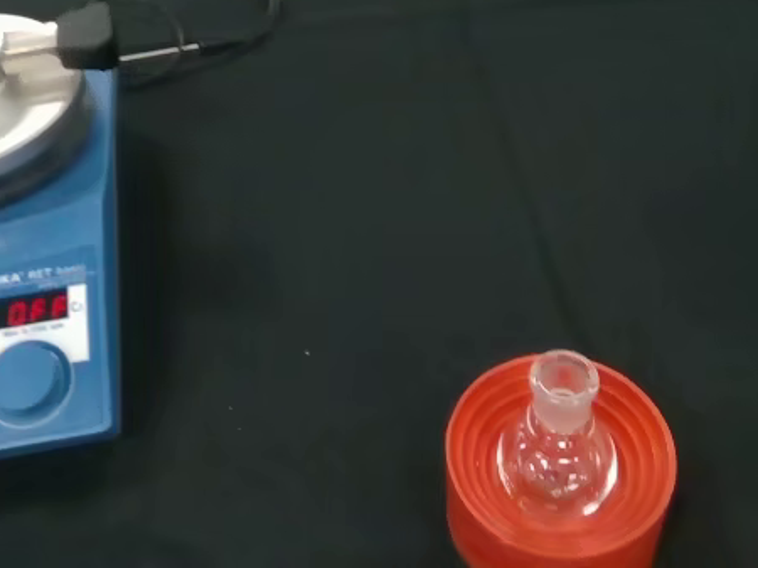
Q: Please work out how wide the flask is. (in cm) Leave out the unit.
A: 4.6
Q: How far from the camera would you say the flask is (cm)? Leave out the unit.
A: 42.0
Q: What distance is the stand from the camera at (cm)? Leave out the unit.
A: 42.4
